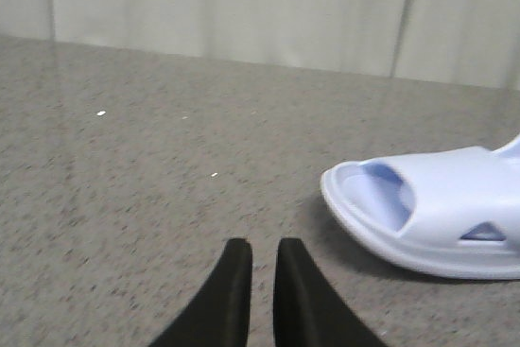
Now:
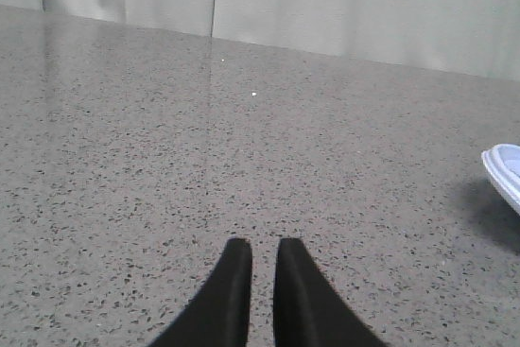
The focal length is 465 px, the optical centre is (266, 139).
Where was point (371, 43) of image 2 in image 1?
[229, 43]
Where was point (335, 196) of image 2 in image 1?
[185, 234]
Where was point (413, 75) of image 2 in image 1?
[272, 74]
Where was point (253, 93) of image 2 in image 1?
[101, 111]
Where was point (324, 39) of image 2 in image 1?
[181, 40]
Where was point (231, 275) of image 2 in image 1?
on the gripper
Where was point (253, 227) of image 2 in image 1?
[91, 291]
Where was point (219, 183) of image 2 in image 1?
[53, 239]
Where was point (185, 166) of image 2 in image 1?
[11, 222]
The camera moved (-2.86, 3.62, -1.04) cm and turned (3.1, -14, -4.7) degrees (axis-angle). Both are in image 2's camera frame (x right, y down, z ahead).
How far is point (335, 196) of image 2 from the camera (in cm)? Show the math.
Match in image 1: (185, 234)
Lens distortion: small
Corrected for the turn = (185, 234) rotated by (-3.1, 14, 4.7) degrees = (291, 257)
Parallax in y = 257 - 196 = 61 px
Pixels from centre = 257 - 139 = 118 px
Depth = (focal length · move down - pixels from centre · move ahead) / parallax = (465 · 3.62 - 118 · (-1.04)) / 61 = (1683.3 - (-122.72)) / 61 = 1806.02 / 61 = 29.6 cm
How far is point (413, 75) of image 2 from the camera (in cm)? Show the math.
Match in image 1: (272, 74)
Lens distortion: small
Corrected for the turn = (272, 74) rotated by (-3.1, 14, 4.7) degrees = (392, 103)
Parallax in y = 103 - 75 = 28 px
Pixels from centre = 103 - 139 = -36 px
Depth = (focal length · move down - pixels from centre · move ahead) / parallax = (465 · 3.62 - (-36) · (-1.04)) / 28 = (1683.3 - 37.44) / 28 = 1645.86 / 28 = 58.8 cm
